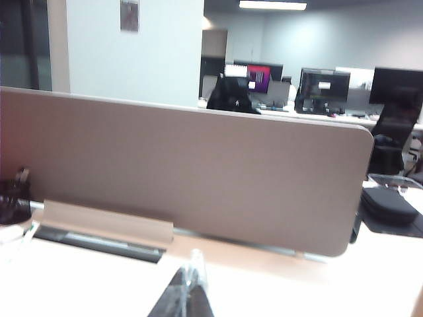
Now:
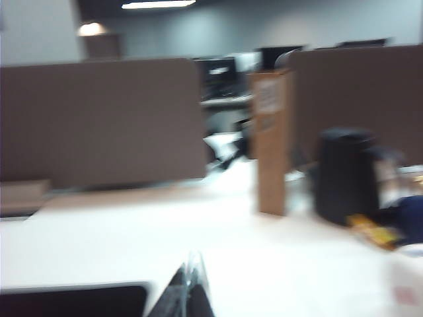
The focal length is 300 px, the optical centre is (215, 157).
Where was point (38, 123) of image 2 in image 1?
[179, 165]
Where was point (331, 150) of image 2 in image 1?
out of view
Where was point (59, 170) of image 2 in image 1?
[187, 212]
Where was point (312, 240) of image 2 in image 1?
out of view
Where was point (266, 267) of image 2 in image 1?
out of view
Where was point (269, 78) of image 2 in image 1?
out of view
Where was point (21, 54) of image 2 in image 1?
[146, 53]
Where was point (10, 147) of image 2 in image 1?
[147, 181]
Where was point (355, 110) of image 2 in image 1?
out of view
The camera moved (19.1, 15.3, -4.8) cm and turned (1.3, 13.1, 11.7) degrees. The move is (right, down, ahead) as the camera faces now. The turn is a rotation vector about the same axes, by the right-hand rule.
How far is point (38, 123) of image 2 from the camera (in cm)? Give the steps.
Same point in image 1: (179, 165)
Lens distortion: small
With the camera's turn undone = (179, 165) rotated by (-1.3, -13.1, -11.7) degrees = (110, 187)
Parallax in x = 110 - 38 = 72 px
Pixels from centre = 110 - 215 = -105 px
Depth = (focal length * move right - pixels from centre * move ahead) / parallax = (300 * 19.1 - (-105) * (-4.8)) / 72 = (5730 - 504) / 72 = 5226 / 72 = 72.6 cm
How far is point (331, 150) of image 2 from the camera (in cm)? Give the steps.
Same point in image 1: out of view, so can't triangulate
Estimated depth ≈ 57.4 cm
